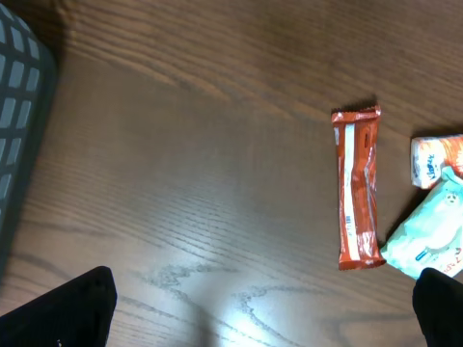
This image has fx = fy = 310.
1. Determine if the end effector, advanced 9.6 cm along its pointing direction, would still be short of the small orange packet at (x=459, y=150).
yep
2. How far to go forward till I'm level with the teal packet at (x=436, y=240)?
19.2 cm
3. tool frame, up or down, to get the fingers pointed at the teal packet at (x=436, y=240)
down
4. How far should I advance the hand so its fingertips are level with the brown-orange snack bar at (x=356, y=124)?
25.5 cm
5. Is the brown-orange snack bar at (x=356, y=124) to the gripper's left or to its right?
right
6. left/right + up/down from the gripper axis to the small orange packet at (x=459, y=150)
20.6 cm right; 4.9 cm down
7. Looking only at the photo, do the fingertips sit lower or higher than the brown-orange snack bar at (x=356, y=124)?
lower
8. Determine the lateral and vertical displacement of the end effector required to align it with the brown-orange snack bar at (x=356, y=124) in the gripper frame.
10.0 cm right; 2.8 cm down
